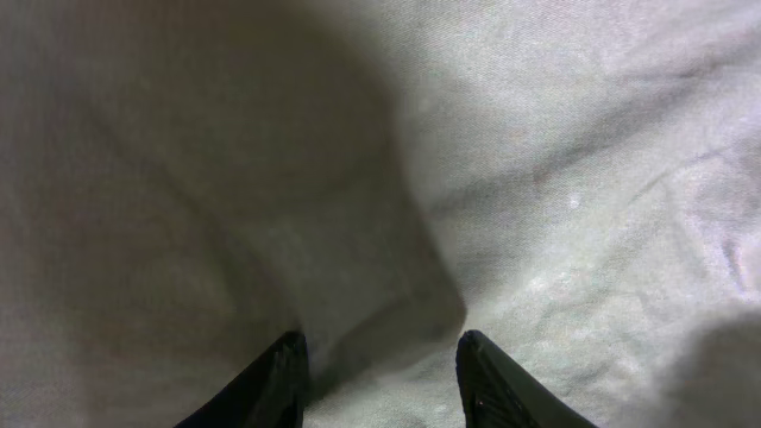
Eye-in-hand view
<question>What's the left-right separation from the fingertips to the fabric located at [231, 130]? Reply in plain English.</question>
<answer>The sideways correction needed to align the end effector with the fabric located at [231, 130] is 0.034 m left.</answer>
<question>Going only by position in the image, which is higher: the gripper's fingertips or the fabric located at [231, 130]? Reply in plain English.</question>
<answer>In the image, the fabric located at [231, 130] appears higher than the gripper's fingertips.</answer>
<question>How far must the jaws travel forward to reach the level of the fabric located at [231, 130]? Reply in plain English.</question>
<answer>The axial distance from the jaws to the fabric located at [231, 130] is 0.017 m.</answer>
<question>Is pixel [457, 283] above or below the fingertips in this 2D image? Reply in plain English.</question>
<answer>In the 2D image, pixel [457, 283] is above the fingertips.</answer>
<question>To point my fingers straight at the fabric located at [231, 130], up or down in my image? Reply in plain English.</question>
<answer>In the gripper's camera frame, the direction toward the fabric located at [231, 130] is up.</answer>
